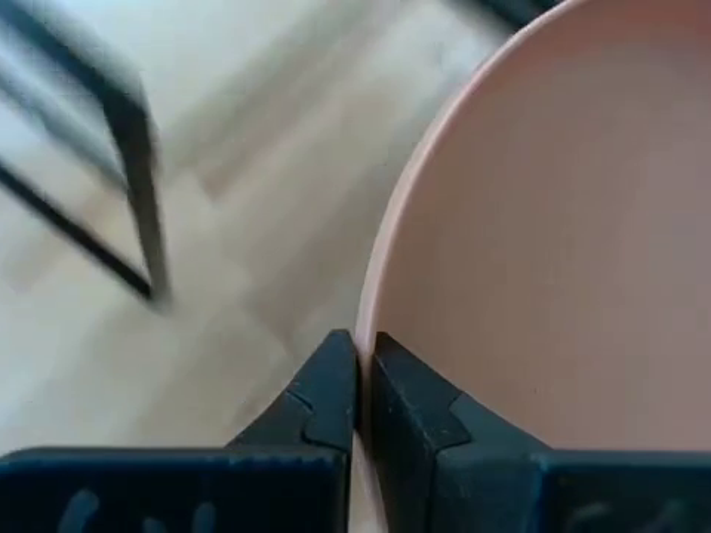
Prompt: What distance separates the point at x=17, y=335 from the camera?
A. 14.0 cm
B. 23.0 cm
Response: B

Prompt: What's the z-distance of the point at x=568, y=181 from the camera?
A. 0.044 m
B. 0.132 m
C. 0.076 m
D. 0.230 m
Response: B

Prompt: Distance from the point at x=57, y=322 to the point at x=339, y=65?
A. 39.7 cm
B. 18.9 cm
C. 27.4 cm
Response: C

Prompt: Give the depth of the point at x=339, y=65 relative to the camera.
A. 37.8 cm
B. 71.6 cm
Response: A

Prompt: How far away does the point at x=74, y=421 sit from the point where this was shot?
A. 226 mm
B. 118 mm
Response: A

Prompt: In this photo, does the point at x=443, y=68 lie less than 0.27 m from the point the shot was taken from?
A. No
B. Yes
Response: A

